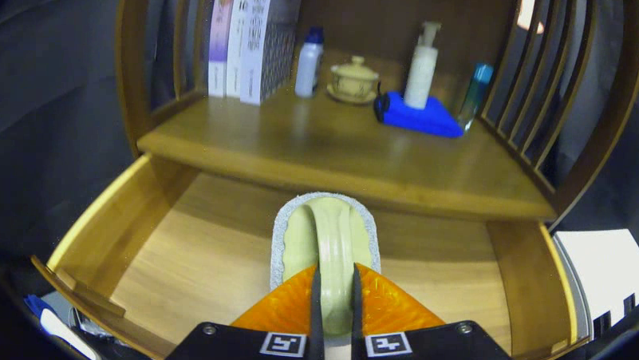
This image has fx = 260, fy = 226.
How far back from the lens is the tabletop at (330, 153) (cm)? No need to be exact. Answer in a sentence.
The tabletop at (330, 153) sits 29 cm from the camera.
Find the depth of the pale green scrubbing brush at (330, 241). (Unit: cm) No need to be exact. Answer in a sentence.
Measured from the camera, the pale green scrubbing brush at (330, 241) is 15 cm away.
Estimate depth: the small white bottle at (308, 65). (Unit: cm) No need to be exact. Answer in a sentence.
Measured from the camera, the small white bottle at (308, 65) is 37 cm away.
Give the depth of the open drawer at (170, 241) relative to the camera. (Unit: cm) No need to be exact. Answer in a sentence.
The z-distance from the camera to the open drawer at (170, 241) is 29 cm.
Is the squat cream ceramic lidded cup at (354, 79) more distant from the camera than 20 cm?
yes
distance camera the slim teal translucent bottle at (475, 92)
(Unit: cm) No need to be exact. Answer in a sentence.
From where the picture was taken, the slim teal translucent bottle at (475, 92) is about 38 cm away.
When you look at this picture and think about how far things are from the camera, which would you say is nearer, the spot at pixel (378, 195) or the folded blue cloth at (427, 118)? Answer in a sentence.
Checking the spot at pixel (378, 195) against the folded blue cloth at (427, 118), the one with less depth is the spot at pixel (378, 195).
